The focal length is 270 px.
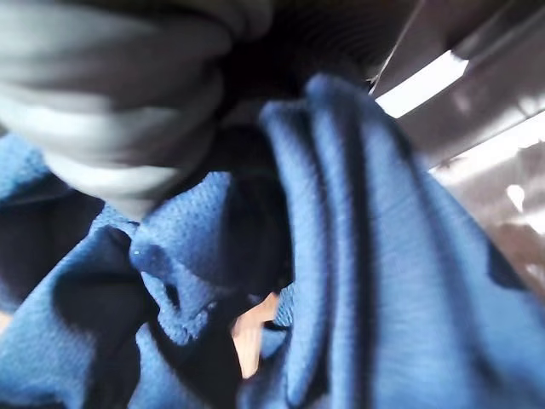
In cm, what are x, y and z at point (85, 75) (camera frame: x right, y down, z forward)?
(-2.8, -2.3, 4.3)

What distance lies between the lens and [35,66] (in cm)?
4.0

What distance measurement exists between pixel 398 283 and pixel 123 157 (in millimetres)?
63

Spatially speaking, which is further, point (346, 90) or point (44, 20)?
point (346, 90)

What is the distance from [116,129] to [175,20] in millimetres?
22

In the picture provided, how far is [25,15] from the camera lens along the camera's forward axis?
3.6cm

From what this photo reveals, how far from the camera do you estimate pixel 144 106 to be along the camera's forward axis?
5.3 cm

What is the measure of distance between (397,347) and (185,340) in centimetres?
5.0

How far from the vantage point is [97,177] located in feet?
0.197

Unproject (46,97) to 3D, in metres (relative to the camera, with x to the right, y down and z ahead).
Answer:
(-0.037, -0.021, 0.046)

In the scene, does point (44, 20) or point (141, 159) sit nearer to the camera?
point (44, 20)

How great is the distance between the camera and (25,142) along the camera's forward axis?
0.067 meters

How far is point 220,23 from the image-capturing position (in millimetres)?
54

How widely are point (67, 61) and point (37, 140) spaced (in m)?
0.023

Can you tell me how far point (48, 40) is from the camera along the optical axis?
3.8cm

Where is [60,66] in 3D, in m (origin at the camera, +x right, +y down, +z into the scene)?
(-0.030, -0.023, 0.041)

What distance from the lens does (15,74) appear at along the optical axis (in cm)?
4.1

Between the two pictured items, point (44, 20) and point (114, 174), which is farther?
point (114, 174)

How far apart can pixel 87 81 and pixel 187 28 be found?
0.78 inches

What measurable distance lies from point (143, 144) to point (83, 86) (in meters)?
0.014

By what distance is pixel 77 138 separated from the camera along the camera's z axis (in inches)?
2.07
